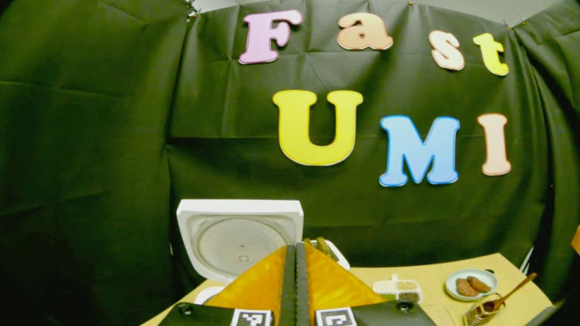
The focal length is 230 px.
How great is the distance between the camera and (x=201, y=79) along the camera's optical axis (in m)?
0.973

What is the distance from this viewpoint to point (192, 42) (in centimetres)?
97.6

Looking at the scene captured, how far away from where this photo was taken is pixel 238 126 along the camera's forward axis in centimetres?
94.1

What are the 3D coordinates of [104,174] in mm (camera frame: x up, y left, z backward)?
(-68, 698, -639)

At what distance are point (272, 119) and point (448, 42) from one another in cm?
98.9

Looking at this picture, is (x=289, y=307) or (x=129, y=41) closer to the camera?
(x=289, y=307)

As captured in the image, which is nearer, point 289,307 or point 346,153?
point 289,307

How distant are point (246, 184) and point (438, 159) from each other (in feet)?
2.727

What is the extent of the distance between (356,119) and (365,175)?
259 mm

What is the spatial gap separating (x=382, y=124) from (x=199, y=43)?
1.029 metres

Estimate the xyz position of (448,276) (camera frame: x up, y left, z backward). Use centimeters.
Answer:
(-50.0, -58.4, -58.8)

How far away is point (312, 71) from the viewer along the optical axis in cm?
89.0

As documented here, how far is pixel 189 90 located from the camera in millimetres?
979

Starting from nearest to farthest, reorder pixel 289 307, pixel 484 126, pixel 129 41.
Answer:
pixel 289 307
pixel 129 41
pixel 484 126

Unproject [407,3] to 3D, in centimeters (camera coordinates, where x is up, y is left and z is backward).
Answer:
(93.3, -62.0, -77.4)

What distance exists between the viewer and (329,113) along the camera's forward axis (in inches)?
34.86

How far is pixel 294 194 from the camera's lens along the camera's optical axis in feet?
3.000

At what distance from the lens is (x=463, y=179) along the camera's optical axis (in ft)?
2.572

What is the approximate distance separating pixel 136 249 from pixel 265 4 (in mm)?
1527

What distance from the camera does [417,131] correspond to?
2.702 feet

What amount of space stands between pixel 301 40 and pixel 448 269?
1.310 meters

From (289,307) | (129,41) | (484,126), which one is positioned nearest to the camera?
(289,307)
